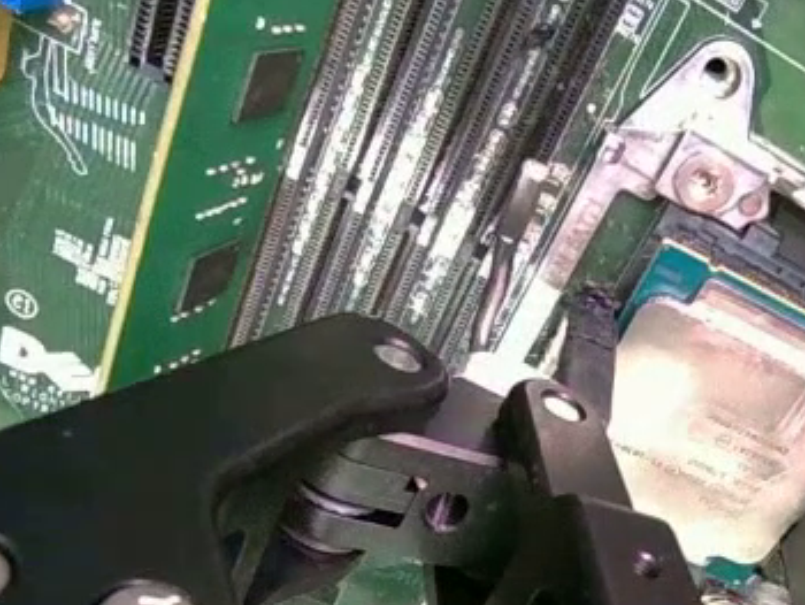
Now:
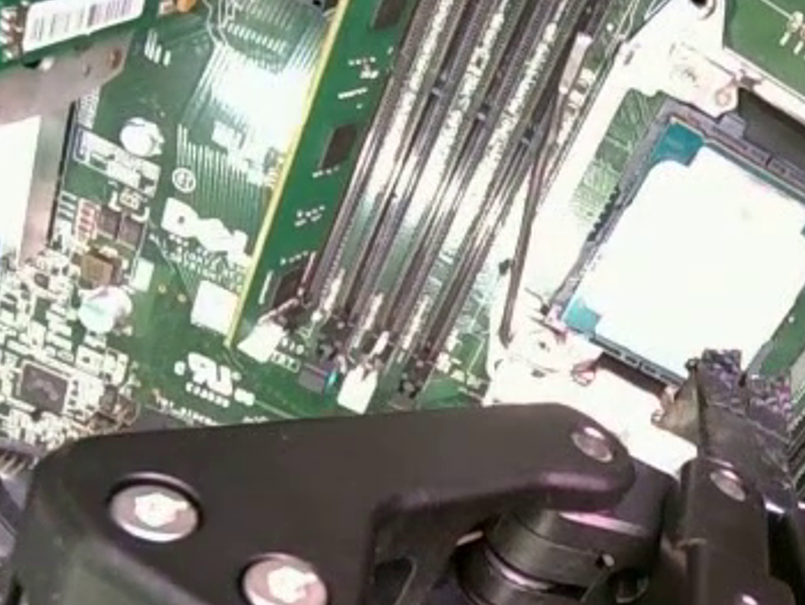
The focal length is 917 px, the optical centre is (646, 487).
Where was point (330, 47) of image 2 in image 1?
[164, 157]
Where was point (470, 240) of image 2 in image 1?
hidden
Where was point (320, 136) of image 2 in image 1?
[173, 269]
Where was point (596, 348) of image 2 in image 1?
hidden
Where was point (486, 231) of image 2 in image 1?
hidden
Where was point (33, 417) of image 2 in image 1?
out of view
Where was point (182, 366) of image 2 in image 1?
hidden
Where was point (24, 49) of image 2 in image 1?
out of view
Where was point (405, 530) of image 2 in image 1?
on the gripper
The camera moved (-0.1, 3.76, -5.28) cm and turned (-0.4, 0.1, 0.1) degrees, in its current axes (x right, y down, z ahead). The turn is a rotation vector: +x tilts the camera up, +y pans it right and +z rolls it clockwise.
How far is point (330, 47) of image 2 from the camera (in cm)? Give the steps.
Same point in image 1: (164, 157)
Lens distortion: small
With the camera's turn undone = (164, 157) rotated by (0.4, -0.1, -0.1) degrees = (160, 150)
Disparity in x = 160 - 330 = -170 px
Pixels from centre = 160 - 646 = -486 px
Depth = (focal length * move right - pixels from centre * move ahead) / disparity = (917 * (-0.1) - (-486) * (-5.28)) / (-170) = (-91.7 - 2566.08) / (-170) = -2657.78 / (-170) = 15.6 cm
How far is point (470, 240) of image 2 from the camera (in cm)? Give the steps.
Same point in image 1: hidden, so can't triangulate
Depth by eye: about 20.7 cm
